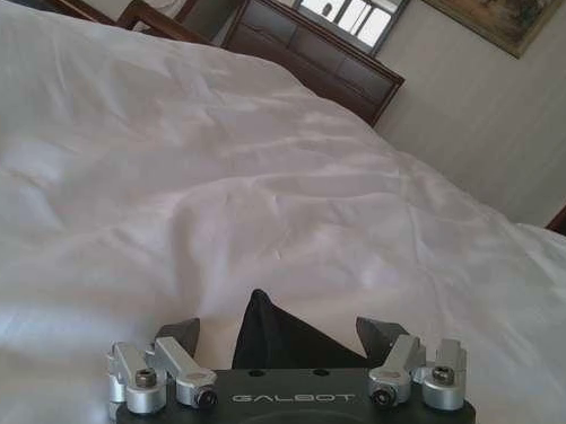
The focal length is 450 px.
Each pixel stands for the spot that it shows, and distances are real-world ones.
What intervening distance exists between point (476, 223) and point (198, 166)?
72.3cm

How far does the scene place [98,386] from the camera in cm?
14.2

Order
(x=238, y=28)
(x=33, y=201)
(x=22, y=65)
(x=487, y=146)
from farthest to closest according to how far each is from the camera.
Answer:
1. (x=487, y=146)
2. (x=238, y=28)
3. (x=22, y=65)
4. (x=33, y=201)

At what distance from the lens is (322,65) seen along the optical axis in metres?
2.923

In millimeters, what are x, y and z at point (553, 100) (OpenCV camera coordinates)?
(1876, -773, 3235)

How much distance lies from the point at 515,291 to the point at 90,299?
1.842ft

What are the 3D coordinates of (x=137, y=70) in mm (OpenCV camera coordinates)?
(-140, -136, 424)

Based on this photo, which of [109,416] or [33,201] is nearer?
[109,416]

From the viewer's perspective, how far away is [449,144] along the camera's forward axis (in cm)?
340.8

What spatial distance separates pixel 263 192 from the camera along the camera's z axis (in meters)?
0.367

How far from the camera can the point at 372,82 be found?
2.916 meters

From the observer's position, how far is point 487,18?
3.139 m

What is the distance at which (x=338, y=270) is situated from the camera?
320mm

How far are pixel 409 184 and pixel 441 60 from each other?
2779 millimetres

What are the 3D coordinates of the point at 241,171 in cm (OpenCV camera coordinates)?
(-3.9, -3.7, 41.5)

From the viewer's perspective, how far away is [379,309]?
0.301 metres

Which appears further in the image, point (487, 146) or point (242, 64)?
point (487, 146)

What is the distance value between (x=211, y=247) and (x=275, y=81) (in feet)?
3.060

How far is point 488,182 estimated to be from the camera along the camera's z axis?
11.306 feet

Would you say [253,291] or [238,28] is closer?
[253,291]

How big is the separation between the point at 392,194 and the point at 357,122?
0.680m

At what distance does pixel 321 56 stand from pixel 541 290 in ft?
8.180

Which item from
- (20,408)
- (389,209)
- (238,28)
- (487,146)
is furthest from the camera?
(487,146)
